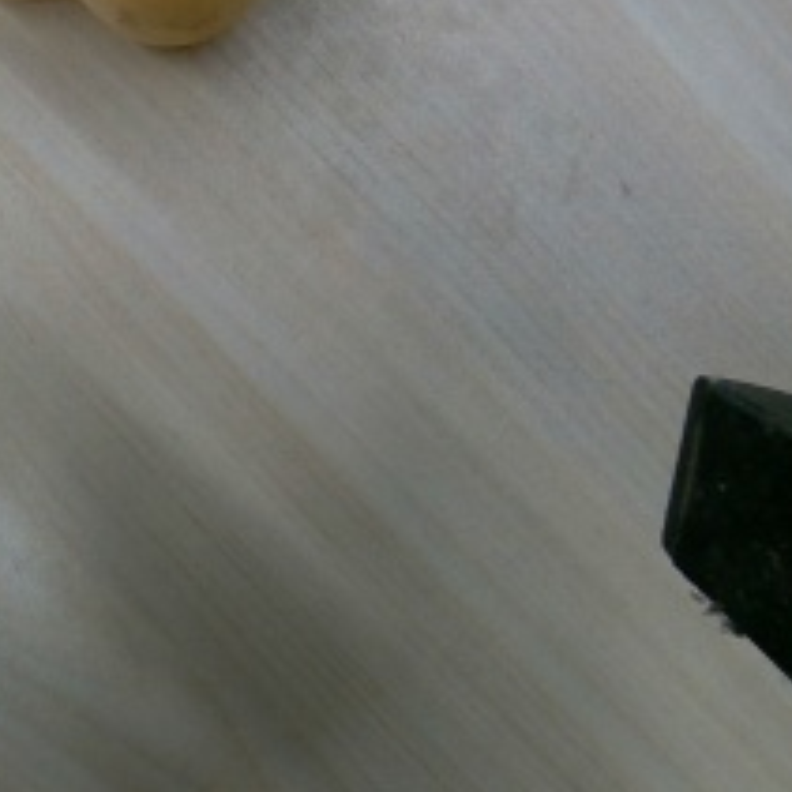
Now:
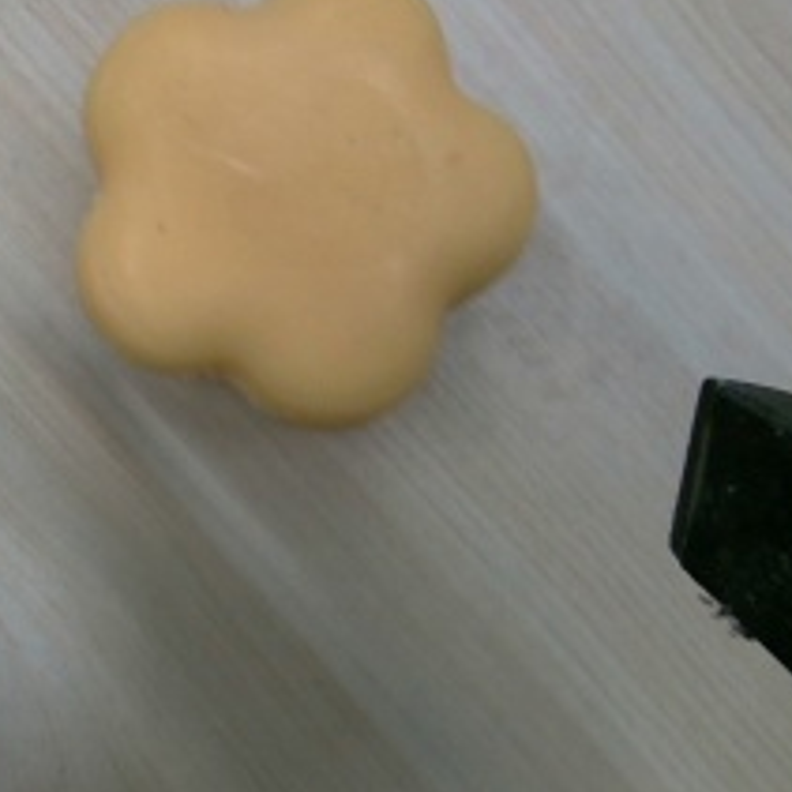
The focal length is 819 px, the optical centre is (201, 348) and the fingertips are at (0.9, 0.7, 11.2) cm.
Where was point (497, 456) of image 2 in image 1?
[388, 96]
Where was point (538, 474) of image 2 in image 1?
[435, 114]
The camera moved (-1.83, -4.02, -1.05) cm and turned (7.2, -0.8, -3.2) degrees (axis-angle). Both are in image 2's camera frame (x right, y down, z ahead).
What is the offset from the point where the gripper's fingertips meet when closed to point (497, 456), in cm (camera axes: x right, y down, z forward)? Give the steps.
Same point in image 1: (388, 96)
Lens distortion: small
Without the rotation = (388, 96) rotated by (-7.2, 0.8, 3.2) degrees = (405, 215)
Shift in y = 215 - 456 = -241 px
Pixels from centre = 215 - 348 = -133 px
Depth = (focal length * move down - pixels from centre * move ahead) / shift = (819 * (-4.02) - (-133) * (-1.05)) / (-241) = (-3292.38 - 139.65) / (-241) = -3432.03 / (-241) = 14.2 cm
Right of the camera = (x - centre x) * depth / focal length = (497 - 201) * 14.2 / 819 = 5.1 cm
Down from the camera = (y - centre y) * depth / focal length = (456 - 348) * 14.2 / 819 = 1.9 cm
Offset = (right, down, depth) - fingertips = (5.1, 1.9, 14.2) - (0.9, 0.7, 11.2) = (4.2, 1.2, 3.0) cm
Between the fingers? no
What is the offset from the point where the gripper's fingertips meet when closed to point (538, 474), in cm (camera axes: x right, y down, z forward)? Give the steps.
Same point in image 1: (435, 114)
Lens distortion: small
Without the rotation = (435, 114) rotated by (-7.2, 0.8, 3.2) degrees = (451, 235)
Shift in y = 235 - 474 = -239 px
Pixels from centre = 235 - 348 = -113 px
Depth = (focal length * move down - pixels from centre * move ahead) / shift = (819 * (-4.02) - (-113) * (-1.05)) / (-239) = (-3292.38 - 118.65) / (-239) = -3411.03 / (-239) = 14.3 cm
Right of the camera = (x - centre x) * depth / focal length = (538 - 201) * 14.3 / 819 = 5.9 cm
Down from the camera = (y - centre y) * depth / focal length = (474 - 348) * 14.3 / 819 = 2.2 cm
Offset = (right, down, depth) - fingertips = (5.9, 2.2, 14.3) - (0.9, 0.7, 11.2) = (5.0, 1.5, 3.1) cm
Between the fingers? no
